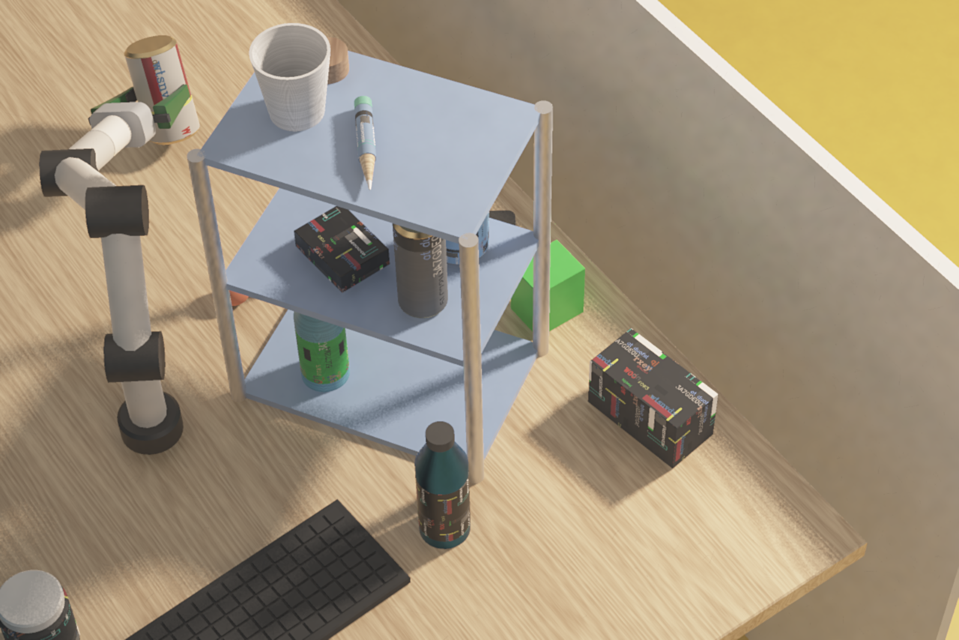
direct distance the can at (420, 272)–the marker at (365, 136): 0.16 m
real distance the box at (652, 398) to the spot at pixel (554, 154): 0.66 m
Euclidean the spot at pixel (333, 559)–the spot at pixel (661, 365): 0.42 m
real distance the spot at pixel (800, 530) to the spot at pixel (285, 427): 0.58 m
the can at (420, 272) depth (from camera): 2.09 m
